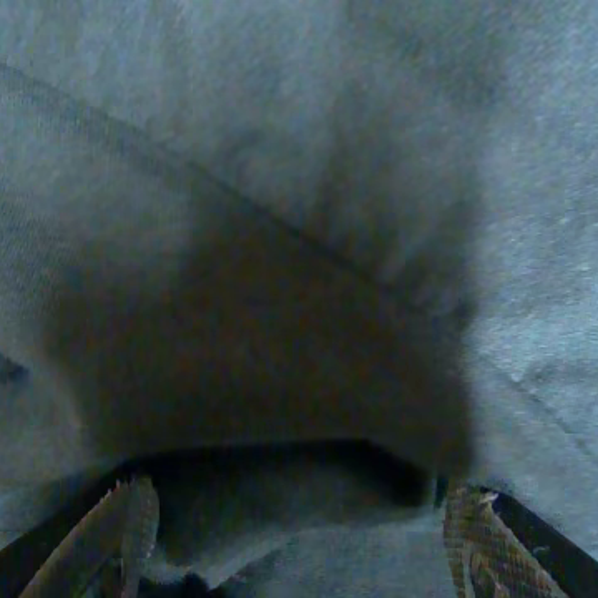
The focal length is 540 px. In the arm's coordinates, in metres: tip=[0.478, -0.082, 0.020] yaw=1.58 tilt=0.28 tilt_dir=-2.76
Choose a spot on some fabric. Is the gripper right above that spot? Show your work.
Fabric: pixel (316, 216)
Where the gripper would land: (302, 458)
Gap right in the image ≈ 0.002 m
Gap up in the image ≈ 0.047 m
Image right, in the arm's axes = (cos(yaw), sin(yaw)) = (cos(1.58), sin(1.58)) = (-0.009, 1.000)
Image up, in the arm's axes = (-sin(yaw), cos(yaw)) = (-1.000, -0.009)
Move = gap right × image right + gap up × image up = 0.002 × (-0.009, 1.000) + 0.047 × (-1.000, -0.009) = (-0.047, 0.002) m
Goal = tip + move = (0.478, -0.082) + (-0.047, 0.002) = (0.431, -0.080) m
Length of the move = √((-0.047)² + 0.002²) = 0.047 m
Lined up (within 0.02 m)? 0.047 ≥ 0.02, so no
